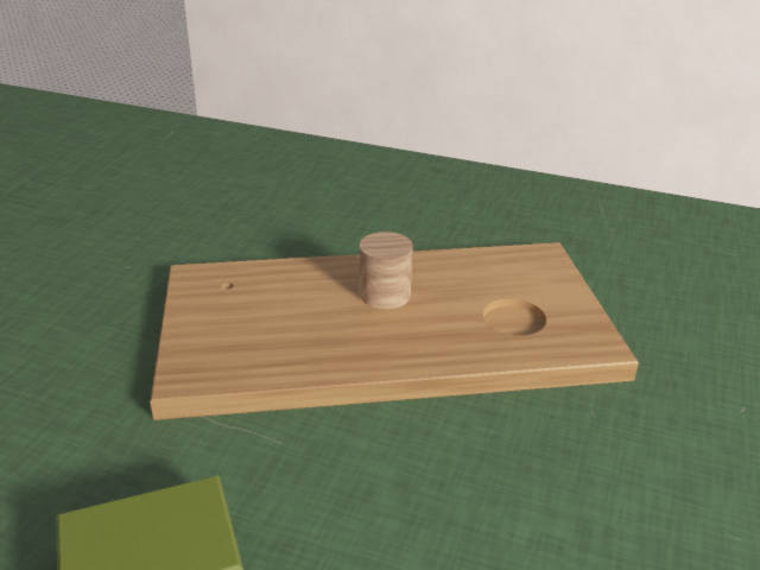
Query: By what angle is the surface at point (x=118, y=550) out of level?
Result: Approximately 0 deg.
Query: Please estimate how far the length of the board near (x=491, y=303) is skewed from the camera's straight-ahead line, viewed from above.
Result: Approximately 81 deg.
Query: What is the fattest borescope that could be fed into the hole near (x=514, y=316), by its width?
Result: Approximately 2.4 cm.
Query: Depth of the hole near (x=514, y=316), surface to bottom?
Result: Approximately 0.4 cm.
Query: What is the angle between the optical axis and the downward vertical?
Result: Approximately 57 deg.
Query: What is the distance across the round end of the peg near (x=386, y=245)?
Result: Approximately 2.0 cm.
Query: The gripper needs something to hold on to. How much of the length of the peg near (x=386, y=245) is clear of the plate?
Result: Approximately 2.2 cm.
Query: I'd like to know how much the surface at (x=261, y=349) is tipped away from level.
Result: Approximately 0 deg.
